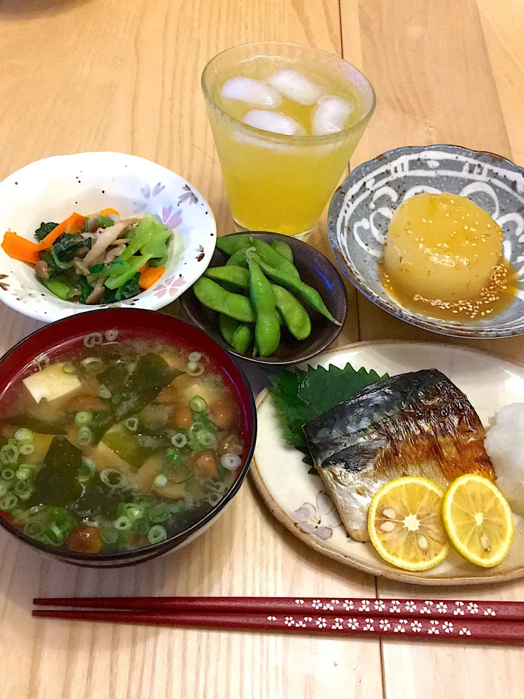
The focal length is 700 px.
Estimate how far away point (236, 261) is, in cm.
37.6
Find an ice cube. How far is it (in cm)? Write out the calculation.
Pixel: (274, 122)
Opposite edges: (245, 115), (304, 130)
Apparent size = sqrt((304 - 245)**2 + (130 - 115)**2) = 61 px
Actual size ~ 3.3 cm
Depth = focal length * actual size / apparent size = 700 * 3.3 / 61 = 37.9 cm
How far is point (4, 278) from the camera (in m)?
0.339
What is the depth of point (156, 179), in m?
0.392
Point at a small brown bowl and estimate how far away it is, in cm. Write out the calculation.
Pixel: (309, 276)
Opposite edges: (189, 319), (346, 296)
Apparent size = sqrt((346 - 189)**2 + (319 - 296)**2) = 159 px
Actual size ~ 8.3 cm
Depth = focal length * actual size / apparent size = 700 * 8.3 / 159 = 36.5 cm
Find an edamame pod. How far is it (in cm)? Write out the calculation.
Pixel: (264, 311)
Opposite edges: (254, 261), (271, 354)
Apparent size = sqrt((271 - 254)**2 + (354 - 261)**2) = 95 px
Actual size ~ 4.8 cm
Depth = focal length * actual size / apparent size = 700 * 4.8 / 95 = 35.4 cm
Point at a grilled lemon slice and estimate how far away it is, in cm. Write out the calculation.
Pixel: (409, 523)
Opposite edges: (400, 478), (417, 569)
Apparent size = sqrt((417 - 400)**2 + (569 - 478)**2) = 93 px
Actual size ~ 4.2 cm
Depth = focal length * actual size / apparent size = 700 * 4.2 / 93 = 31.6 cm
